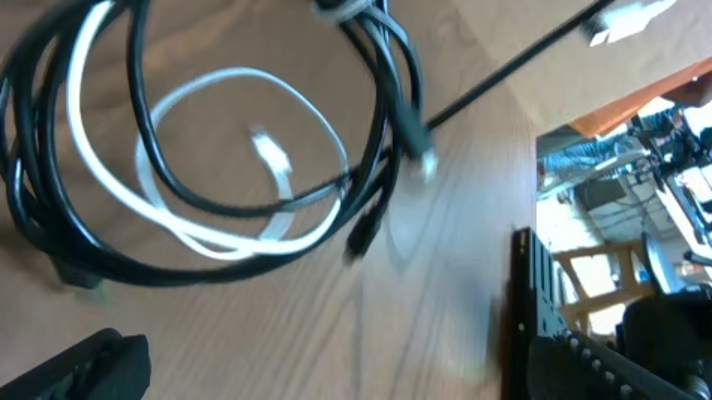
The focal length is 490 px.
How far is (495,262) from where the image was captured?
0.54 meters

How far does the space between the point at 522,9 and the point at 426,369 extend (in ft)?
2.12

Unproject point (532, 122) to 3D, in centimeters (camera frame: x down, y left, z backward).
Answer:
(-14.7, -33.1, -91.8)

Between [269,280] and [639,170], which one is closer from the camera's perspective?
[269,280]

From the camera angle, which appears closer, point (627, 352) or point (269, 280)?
point (269, 280)

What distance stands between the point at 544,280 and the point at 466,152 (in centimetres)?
17.4

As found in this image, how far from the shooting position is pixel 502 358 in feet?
1.53

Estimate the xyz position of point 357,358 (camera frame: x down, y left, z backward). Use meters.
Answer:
(0.101, -0.001, -0.314)

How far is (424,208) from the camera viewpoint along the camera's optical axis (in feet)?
1.51

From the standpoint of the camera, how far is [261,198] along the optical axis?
30.0 cm

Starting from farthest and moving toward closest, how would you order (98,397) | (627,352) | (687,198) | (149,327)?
1. (687,198)
2. (627,352)
3. (149,327)
4. (98,397)

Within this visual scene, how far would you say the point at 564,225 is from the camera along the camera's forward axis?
3.18 meters

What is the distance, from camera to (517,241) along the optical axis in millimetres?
606

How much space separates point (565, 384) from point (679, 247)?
3.05 metres

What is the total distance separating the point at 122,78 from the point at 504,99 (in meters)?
0.69

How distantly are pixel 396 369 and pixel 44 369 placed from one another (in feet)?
0.96

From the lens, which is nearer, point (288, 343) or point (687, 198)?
point (288, 343)

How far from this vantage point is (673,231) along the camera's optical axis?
9.213ft

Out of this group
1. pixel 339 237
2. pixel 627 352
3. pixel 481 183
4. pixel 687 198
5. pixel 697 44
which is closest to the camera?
pixel 339 237

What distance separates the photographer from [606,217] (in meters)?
3.27

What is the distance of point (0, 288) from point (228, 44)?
212 millimetres

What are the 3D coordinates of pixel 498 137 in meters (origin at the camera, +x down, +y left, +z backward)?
(-0.092, -0.208, -0.716)

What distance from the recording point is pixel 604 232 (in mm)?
3280
